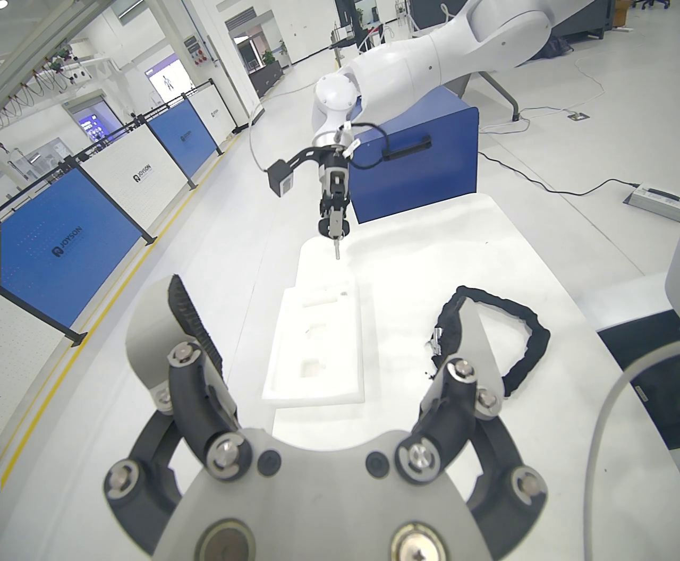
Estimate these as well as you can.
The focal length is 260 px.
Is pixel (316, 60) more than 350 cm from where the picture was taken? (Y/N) Y
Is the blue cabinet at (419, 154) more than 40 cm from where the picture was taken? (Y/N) Y
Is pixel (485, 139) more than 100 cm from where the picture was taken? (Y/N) Y
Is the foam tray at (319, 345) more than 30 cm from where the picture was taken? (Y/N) Y
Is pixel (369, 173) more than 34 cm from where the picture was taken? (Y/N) Y
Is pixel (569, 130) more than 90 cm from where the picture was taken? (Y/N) Y
